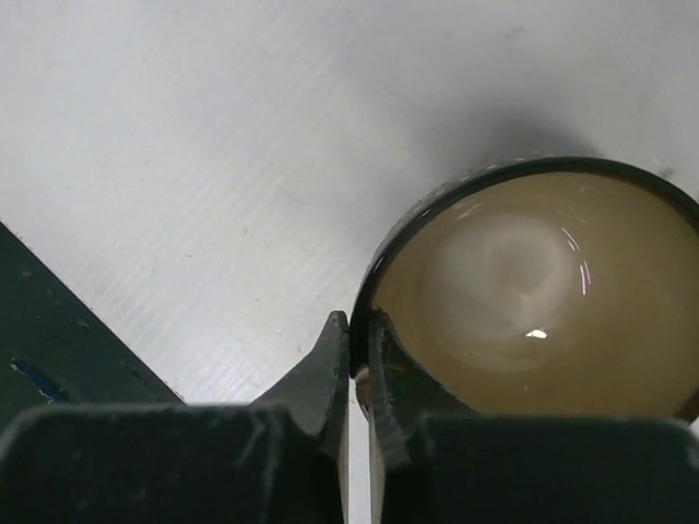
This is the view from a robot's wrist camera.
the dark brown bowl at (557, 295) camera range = 17 centimetres.
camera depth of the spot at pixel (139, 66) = 21 centimetres.
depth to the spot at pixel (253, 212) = 21 centimetres.
